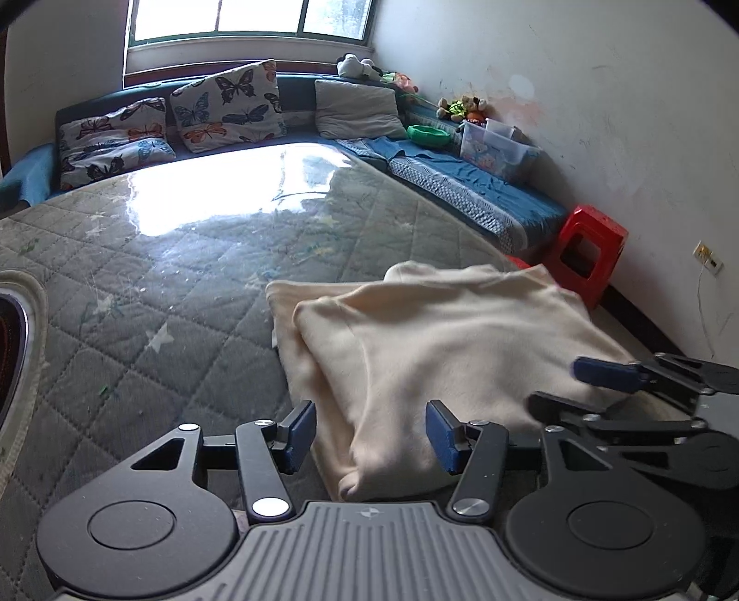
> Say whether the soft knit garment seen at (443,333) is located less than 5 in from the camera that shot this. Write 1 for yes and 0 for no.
0
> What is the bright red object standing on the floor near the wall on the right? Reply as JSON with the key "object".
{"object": "plastic stool"}
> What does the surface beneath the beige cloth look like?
It is a dark grey surface with a quilted diamond pattern and some pale stars.
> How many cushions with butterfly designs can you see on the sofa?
Two cushions
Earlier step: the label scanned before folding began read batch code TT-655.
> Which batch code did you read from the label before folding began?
Batch code TT-655
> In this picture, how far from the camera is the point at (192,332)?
8.4 in
